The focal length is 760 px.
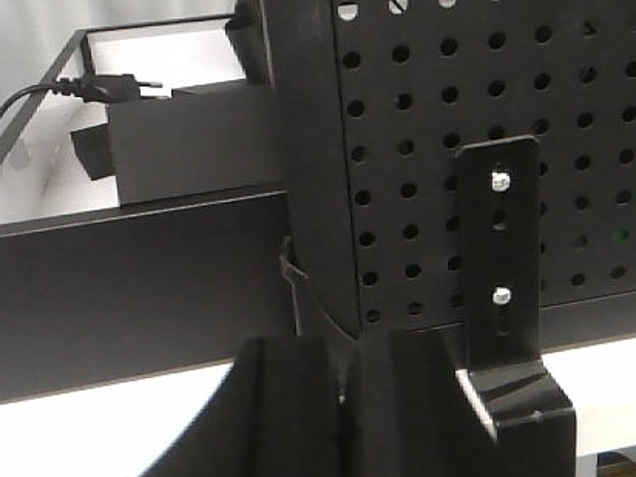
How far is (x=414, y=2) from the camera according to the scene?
9.14 inches

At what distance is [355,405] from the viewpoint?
9.3cm

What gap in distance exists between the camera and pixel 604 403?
283 mm

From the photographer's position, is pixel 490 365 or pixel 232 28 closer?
pixel 490 365

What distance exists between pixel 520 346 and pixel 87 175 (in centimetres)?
29.7

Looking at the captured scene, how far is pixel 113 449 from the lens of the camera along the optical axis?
0.289 metres

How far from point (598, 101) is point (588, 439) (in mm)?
125

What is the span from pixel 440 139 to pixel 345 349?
0.084 metres

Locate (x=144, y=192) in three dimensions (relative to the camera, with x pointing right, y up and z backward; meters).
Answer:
(-0.066, 0.018, -0.292)

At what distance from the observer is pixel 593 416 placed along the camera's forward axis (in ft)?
0.930

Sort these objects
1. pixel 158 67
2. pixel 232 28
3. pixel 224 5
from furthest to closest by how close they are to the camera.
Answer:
1. pixel 224 5
2. pixel 158 67
3. pixel 232 28

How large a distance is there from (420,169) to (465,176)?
0.016 meters

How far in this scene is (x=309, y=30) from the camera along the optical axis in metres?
0.231

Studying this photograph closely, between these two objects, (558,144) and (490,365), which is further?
(490,365)

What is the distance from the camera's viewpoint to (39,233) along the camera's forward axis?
281 mm

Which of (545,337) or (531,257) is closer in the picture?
(531,257)

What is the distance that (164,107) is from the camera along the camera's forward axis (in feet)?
0.975

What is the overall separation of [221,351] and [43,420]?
0.233 ft

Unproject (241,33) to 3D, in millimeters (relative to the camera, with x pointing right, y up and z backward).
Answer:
(-58, 156, -574)

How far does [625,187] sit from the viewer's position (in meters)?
0.271

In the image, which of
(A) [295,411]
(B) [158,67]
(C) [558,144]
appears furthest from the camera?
(B) [158,67]

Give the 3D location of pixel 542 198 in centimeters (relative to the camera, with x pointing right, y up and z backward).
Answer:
(8.0, 1.4, -26.9)
